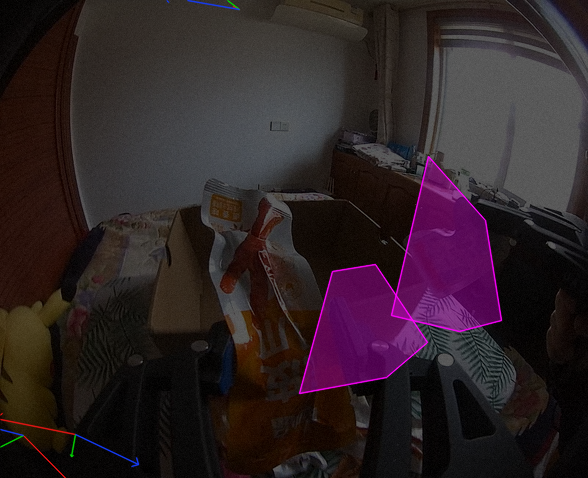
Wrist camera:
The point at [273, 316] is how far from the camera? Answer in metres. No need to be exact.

About 0.11 m.

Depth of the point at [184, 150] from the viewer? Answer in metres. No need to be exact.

About 1.64 m.

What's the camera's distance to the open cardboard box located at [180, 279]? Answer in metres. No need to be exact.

About 0.26 m.

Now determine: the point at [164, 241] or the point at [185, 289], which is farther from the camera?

The point at [164, 241].

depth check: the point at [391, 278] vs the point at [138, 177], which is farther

The point at [138, 177].

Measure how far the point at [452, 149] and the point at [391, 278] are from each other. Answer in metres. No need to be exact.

About 1.82 m.

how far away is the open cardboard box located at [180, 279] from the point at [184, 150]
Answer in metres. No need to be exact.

About 1.78 m.

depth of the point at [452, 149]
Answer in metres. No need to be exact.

About 1.41 m.

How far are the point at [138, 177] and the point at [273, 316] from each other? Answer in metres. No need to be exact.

About 2.07 m.

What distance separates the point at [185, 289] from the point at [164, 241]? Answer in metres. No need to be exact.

About 0.76 m.

